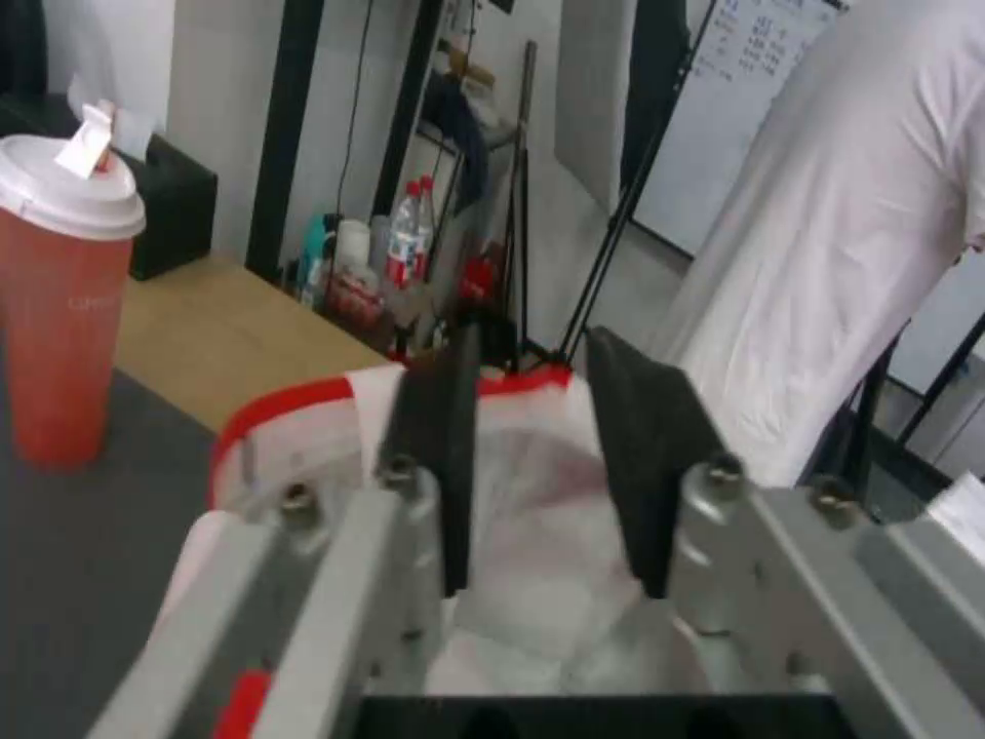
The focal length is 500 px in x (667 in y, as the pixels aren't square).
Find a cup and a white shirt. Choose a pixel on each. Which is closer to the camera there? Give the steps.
Cup: pixel (70, 227), depth ≈ 34.0 cm
White shirt: pixel (857, 201), depth ≈ 66.0 cm
Depths: 34.0 < 66.0
Closer to the camera: cup
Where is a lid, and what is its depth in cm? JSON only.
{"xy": [97, 208], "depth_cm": 35.4}
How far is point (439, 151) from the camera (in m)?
1.71
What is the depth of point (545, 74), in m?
2.52
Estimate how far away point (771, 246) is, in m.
0.73
